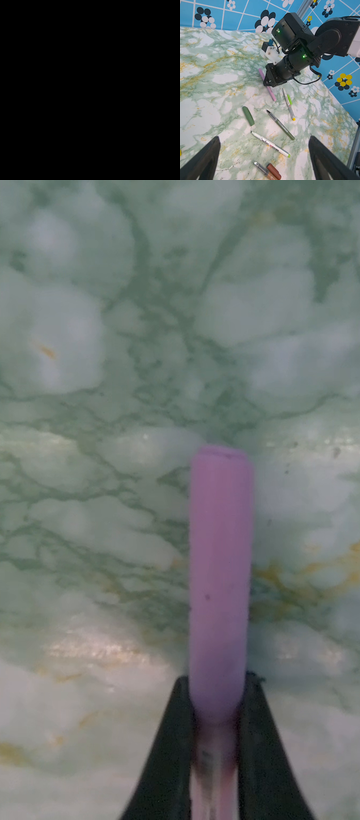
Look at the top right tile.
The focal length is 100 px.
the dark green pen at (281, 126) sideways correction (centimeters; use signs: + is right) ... 6.0
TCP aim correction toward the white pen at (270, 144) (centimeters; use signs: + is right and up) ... (1.9, -18.2)
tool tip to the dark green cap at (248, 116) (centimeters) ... 21.1
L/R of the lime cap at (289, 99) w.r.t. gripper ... right
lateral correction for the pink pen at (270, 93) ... right
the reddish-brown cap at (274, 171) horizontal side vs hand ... right
